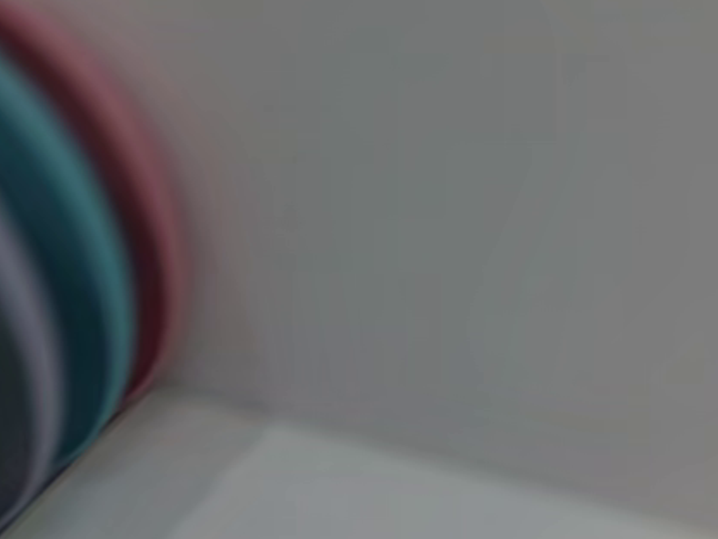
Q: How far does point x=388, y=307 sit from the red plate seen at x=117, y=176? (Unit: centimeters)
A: 10.2 cm.
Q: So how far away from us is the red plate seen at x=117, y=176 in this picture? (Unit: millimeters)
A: 353 mm.
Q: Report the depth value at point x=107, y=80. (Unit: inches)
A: 14.1 in.
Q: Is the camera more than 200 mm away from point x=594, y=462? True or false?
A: True.
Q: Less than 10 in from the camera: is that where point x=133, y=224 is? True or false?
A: False.
